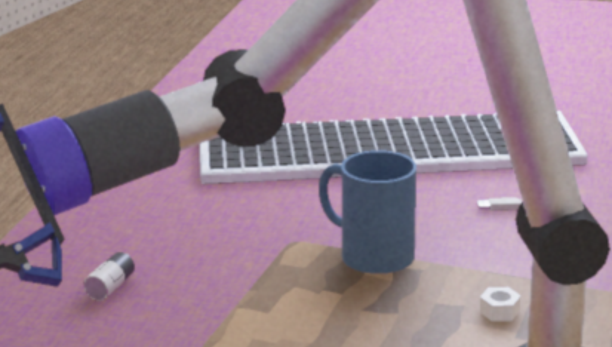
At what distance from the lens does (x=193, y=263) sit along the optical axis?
4.605 ft

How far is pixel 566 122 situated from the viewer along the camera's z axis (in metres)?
1.67

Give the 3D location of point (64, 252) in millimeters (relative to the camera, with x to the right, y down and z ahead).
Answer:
(-238, 78, 1428)

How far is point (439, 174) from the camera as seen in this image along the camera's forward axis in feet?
5.17

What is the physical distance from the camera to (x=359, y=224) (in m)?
1.36

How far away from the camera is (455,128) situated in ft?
5.42

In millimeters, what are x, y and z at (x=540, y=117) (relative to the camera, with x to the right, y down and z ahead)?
(174, -41, 1043)

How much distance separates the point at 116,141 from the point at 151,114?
0.03 meters

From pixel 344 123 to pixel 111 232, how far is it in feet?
1.10

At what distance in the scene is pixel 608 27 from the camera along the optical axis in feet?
6.60

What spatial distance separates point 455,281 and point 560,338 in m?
0.24

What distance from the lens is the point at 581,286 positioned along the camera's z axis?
1117 millimetres

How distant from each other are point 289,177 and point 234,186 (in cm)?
6.1

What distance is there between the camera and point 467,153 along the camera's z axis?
1.59 metres
